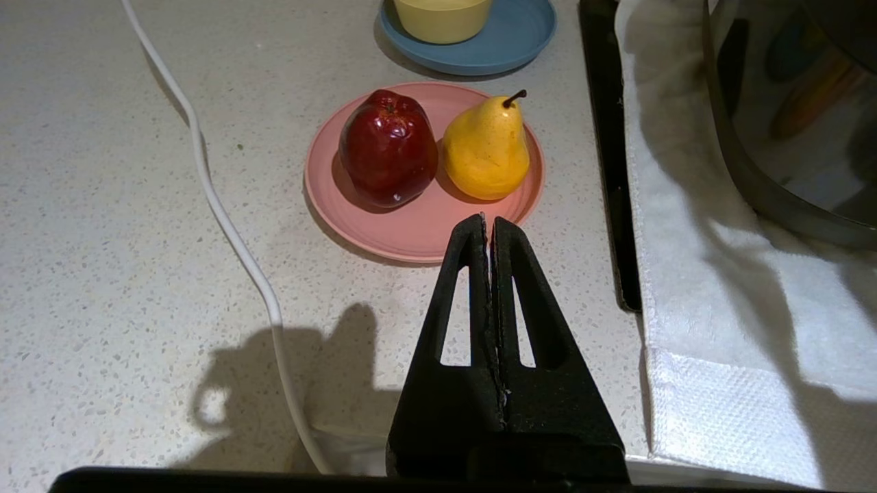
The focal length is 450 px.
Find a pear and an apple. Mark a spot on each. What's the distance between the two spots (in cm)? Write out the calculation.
Pear: pixel (485, 137), depth ≈ 31.7 cm
Apple: pixel (388, 151), depth ≈ 30.8 cm
Difference across the image ≈ 6.9 cm
Depth difference = 31.7 - 30.8 = 0.9 cm
Distance = sqrt(difference across the image^2 + depth difference^2) = sqrt(6.9^2 + 0.9^2) = 7.0 cm
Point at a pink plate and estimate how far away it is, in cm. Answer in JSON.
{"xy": [403, 233], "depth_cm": 34.0}
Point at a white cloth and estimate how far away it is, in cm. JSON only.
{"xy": [759, 296], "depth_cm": 32.2}
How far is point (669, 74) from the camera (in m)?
0.437
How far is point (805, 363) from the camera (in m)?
0.296
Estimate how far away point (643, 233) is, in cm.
34.6
